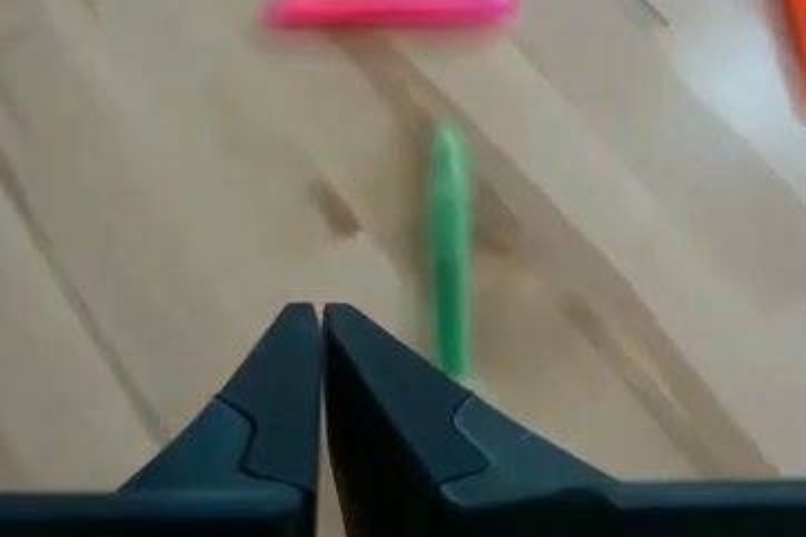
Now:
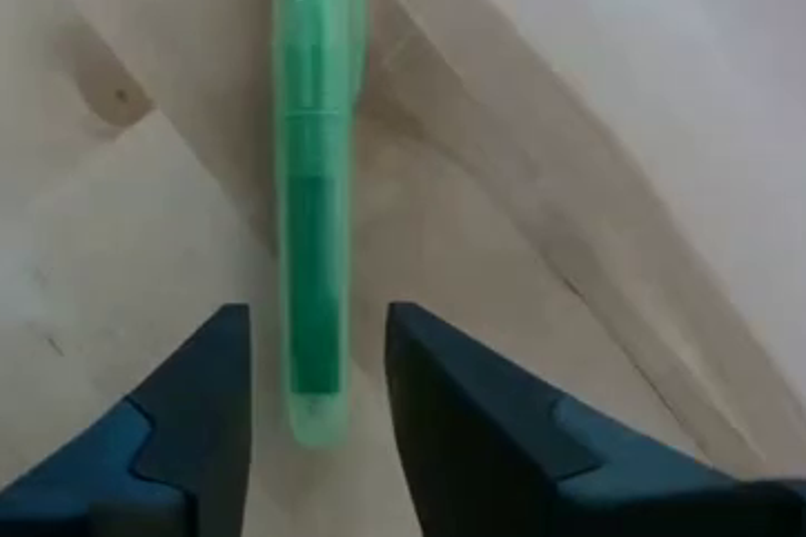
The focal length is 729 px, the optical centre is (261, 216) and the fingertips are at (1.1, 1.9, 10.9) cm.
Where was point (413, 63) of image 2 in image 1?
[500, 218]
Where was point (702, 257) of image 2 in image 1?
[664, 328]
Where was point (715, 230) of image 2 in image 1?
[670, 314]
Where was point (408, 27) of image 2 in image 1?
[497, 199]
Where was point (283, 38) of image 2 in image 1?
[435, 197]
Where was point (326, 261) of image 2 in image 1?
[459, 309]
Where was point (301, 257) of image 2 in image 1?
[446, 306]
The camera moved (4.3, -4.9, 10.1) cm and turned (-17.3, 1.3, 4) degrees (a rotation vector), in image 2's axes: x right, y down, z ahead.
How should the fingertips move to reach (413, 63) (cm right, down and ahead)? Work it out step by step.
Same point in image 1: (500, 218)
Lens distortion: small
Corrected for the turn = (500, 218) rotated by (17.3, -1.3, -4) degrees = (485, -25)
Parallax in y = -25 − 63 = -88 px
Pixels from centre = -25 − 216 = -241 px
Depth = (focal length × move down − pixels from centre × move ahead) ÷ parallax = (729 × (-4.9) − (-241) × 10.1) ÷ (-88) = (-3572.1 − (-2434.1)) ÷ (-88) = -1138 ÷ (-88) = 12.9 cm
Right of the camera = (x − centre x) × depth ÷ focal length = (413 − 261) × 12.9 ÷ 729 = 2.7 cm
Down from the camera = (y − centre y) × depth ÷ focal length = (63 − 216) × 12.9 ÷ 729 = -2.7 cm
From the fingertips = (right, down, depth) − fingertips = (2.7, -2.7, 12.9) − (1.1, 1.9, 10.9) = (1.6, -4.6, 2.0) cm
Is that point where the fingertips would close? no
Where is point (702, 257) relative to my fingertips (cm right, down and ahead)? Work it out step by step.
Same point in image 1: (664, 328)
Lens distortion: small
Corrected for the turn = (664, 328) rotated by (17.3, -1.3, -4) degrees = (644, 79)
Parallax in y = 79 − 257 = -178 px
Pixels from centre = 79 − 216 = -137 px
Depth = (focal length × move down − pixels from centre × move ahead) ÷ parallax = (729 × (-4.9) − (-137) × 10.1) ÷ (-178) = (-3572.1 − (-1383.7)) ÷ (-178) = -2188.4 ÷ (-178) = 12.3 cm
Right of the camera = (x − centre x) × depth ÷ focal length = (702 − 261) × 12.3 ÷ 729 = 7.4 cm
Down from the camera = (y − centre y) × depth ÷ focal length = (257 − 216) × 12.3 ÷ 729 = 0.7 cm
From the fingertips = (right, down, depth) − fingertips = (7.4, 0.7, 12.3) − (1.1, 1.9, 10.9) = (6.3, -1.2, 1.4) cm
Is that point where the fingertips would close? no
